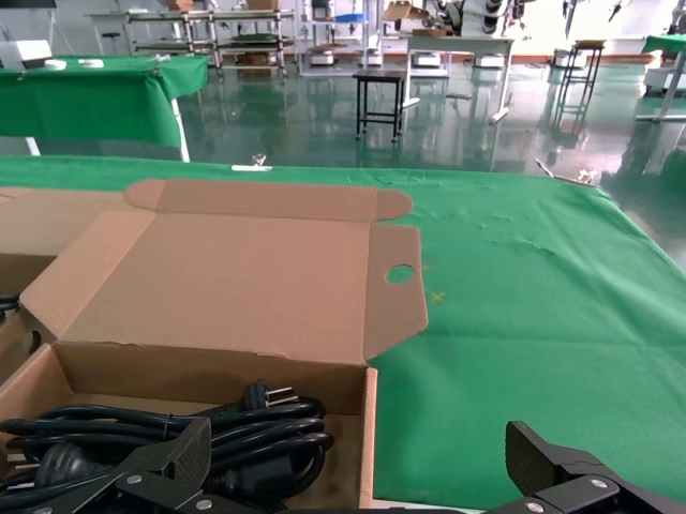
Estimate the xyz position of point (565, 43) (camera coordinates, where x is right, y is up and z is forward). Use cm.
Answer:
(223.1, 218.5, 420.3)

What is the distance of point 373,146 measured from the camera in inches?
113.44

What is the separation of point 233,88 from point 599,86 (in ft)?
12.240

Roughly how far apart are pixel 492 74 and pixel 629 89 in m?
1.305

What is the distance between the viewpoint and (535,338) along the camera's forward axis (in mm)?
376

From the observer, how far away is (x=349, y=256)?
14.87 inches

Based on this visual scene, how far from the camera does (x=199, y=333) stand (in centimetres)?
30.9

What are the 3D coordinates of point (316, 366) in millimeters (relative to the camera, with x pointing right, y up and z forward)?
(-20, -75, 291)

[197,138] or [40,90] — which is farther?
[197,138]

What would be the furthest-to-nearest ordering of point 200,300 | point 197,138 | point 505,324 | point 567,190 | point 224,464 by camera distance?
point 197,138
point 567,190
point 505,324
point 200,300
point 224,464

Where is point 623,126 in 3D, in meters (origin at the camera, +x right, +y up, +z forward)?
(2.078, 0.988, 3.102)

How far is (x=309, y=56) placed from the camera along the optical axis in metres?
4.920

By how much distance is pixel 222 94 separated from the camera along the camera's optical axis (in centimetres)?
423.5

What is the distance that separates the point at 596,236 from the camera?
525 millimetres

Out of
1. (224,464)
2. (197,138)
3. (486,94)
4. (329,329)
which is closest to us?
(224,464)

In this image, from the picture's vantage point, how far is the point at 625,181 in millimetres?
2318

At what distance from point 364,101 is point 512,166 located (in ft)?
3.409

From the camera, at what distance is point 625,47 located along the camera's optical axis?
13.989ft

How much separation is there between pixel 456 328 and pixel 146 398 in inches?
10.61

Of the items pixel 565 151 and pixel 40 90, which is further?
pixel 565 151

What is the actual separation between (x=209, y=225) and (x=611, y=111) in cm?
396.7

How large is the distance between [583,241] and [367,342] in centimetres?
36.2
